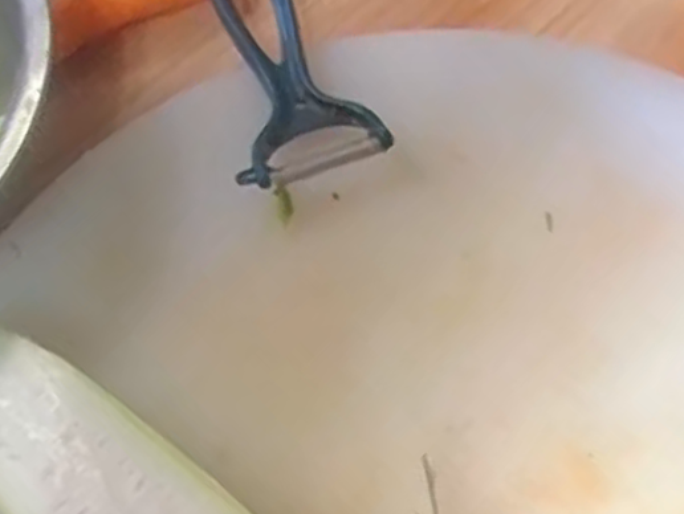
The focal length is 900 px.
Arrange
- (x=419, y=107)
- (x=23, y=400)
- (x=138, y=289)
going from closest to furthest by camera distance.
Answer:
(x=23, y=400) → (x=138, y=289) → (x=419, y=107)

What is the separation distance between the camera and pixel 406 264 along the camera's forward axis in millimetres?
371

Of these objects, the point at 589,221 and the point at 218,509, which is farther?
the point at 589,221

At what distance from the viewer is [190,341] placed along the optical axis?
0.36m

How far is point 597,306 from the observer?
358 millimetres

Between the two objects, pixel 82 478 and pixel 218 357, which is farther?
pixel 218 357

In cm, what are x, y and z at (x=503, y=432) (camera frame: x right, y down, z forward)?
(6.0, 6.5, 33.0)

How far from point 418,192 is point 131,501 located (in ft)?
0.56

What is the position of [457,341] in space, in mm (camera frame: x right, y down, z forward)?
(46, 33, 352)

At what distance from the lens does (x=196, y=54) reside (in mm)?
484

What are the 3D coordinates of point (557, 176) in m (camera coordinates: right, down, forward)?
(0.094, -0.035, 0.387)

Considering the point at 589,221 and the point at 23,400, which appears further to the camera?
the point at 589,221

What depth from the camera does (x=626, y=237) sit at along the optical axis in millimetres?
372

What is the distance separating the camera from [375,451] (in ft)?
1.08

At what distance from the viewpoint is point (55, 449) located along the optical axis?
0.32 m

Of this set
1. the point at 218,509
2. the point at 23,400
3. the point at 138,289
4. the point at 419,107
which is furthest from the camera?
the point at 419,107

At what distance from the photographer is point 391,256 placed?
0.37m

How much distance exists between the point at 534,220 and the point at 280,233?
10.8cm

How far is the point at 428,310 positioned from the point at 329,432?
0.06 m

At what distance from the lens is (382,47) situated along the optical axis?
447mm

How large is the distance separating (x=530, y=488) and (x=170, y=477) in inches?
4.98

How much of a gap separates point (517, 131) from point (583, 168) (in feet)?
0.11

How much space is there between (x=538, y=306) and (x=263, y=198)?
0.12 meters
